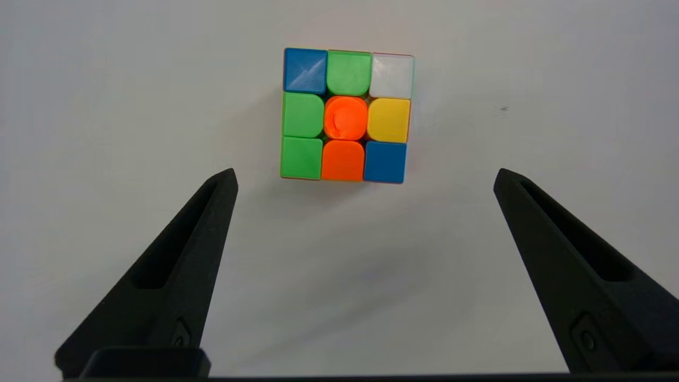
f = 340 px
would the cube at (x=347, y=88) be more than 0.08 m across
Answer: No.
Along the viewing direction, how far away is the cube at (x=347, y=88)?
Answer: About 0.146 m.
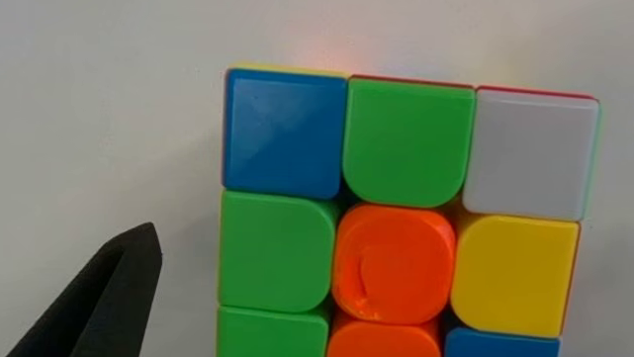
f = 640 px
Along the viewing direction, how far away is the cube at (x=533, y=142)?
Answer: About 0.094 m.
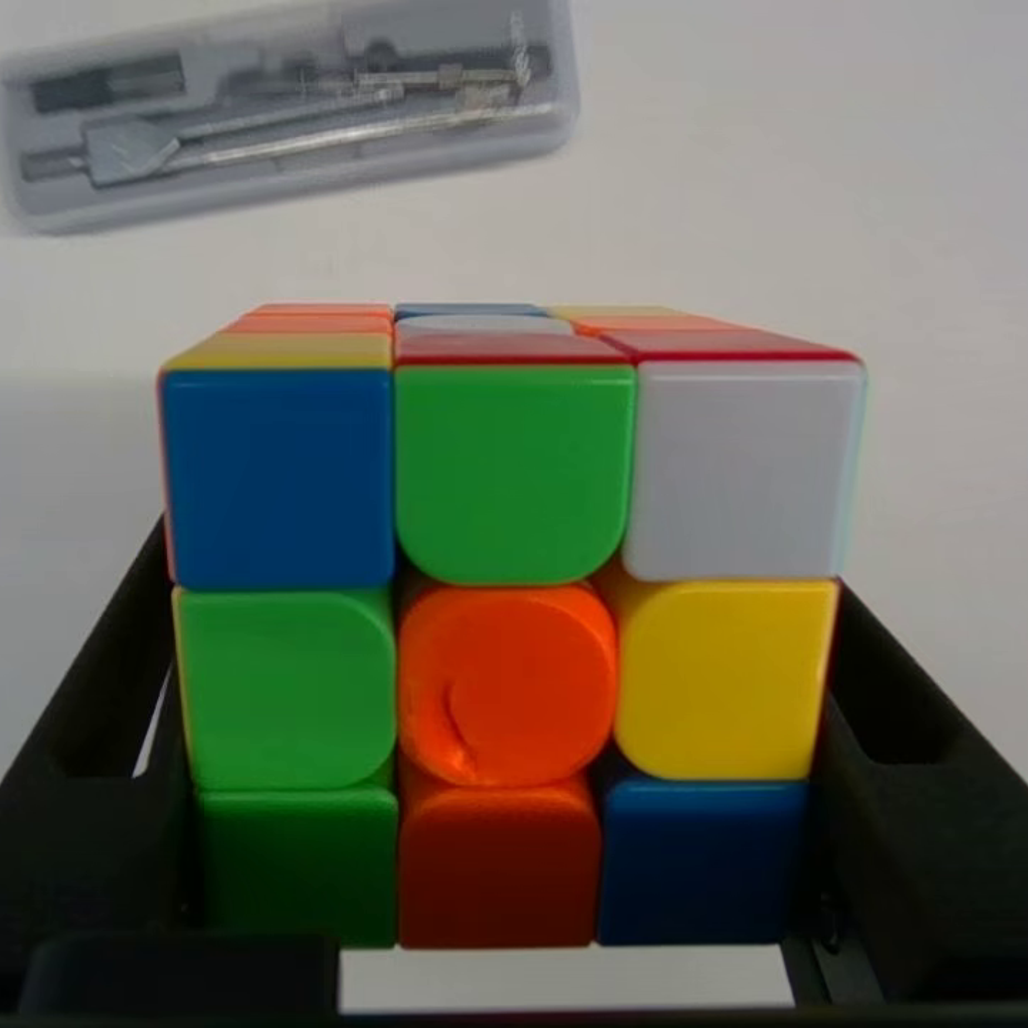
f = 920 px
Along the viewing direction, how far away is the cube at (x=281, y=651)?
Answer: About 0.079 m.
